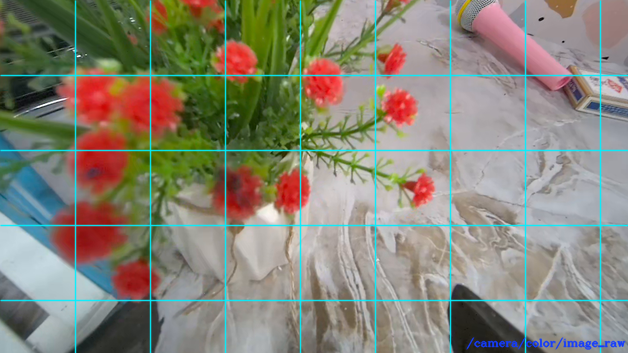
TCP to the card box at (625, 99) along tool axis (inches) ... 8.4
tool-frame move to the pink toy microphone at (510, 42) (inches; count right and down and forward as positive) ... (+10.3, -1.0, +12.1)
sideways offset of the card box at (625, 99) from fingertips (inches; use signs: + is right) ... +12.9
